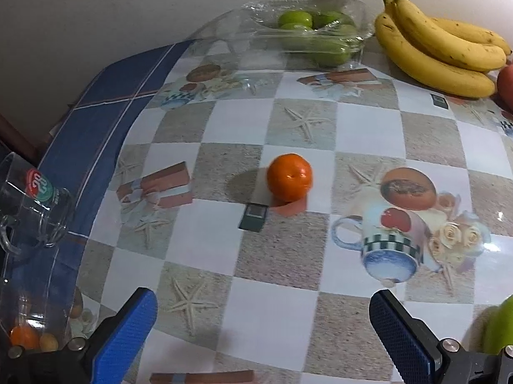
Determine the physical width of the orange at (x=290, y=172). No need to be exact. 0.03 m
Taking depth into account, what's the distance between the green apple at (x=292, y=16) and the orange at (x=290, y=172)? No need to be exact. 0.27 m
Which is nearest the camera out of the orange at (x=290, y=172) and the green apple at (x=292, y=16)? The orange
